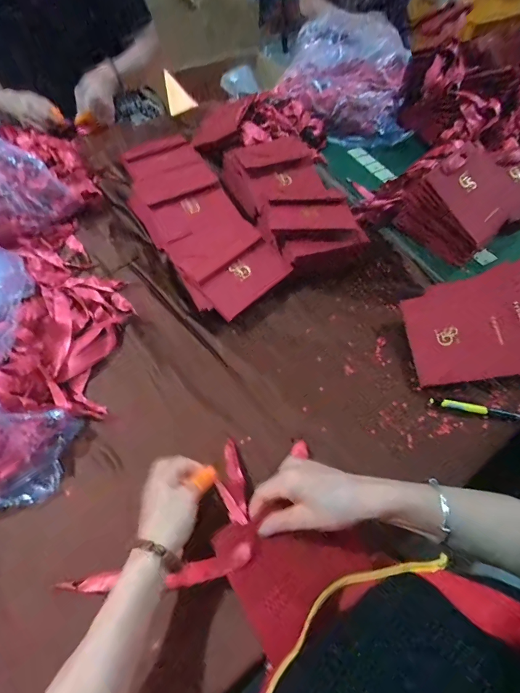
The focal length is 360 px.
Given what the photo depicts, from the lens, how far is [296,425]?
1.637 ft

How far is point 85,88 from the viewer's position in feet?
2.61

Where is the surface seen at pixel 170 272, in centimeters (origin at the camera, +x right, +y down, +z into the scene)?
(-15.3, -12.7, 61.8)

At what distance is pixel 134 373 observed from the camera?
0.52 m

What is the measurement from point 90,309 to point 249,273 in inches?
9.90

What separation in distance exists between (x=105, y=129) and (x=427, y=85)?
76.7cm

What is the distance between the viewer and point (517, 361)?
1.716ft

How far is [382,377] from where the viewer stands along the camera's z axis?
53.0 cm

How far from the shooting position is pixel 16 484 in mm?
410

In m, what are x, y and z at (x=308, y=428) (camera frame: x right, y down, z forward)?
(0.067, 0.114, 0.496)

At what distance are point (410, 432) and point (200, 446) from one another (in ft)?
0.93

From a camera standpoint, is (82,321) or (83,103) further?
(83,103)

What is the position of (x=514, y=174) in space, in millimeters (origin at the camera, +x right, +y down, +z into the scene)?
(515, -348, 725)

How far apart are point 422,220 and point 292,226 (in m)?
0.23

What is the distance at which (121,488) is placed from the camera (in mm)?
440

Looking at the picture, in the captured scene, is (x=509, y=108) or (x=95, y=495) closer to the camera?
(x=95, y=495)

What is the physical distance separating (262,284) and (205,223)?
165 millimetres

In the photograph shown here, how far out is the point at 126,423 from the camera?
479 millimetres

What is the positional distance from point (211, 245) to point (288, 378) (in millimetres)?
251

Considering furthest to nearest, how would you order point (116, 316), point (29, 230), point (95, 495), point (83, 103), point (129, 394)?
point (83, 103) → point (29, 230) → point (116, 316) → point (129, 394) → point (95, 495)

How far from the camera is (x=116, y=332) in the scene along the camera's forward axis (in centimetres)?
56.2

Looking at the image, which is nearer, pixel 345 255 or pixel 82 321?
pixel 82 321

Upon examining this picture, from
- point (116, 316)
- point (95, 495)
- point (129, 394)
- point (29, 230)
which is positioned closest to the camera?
point (95, 495)
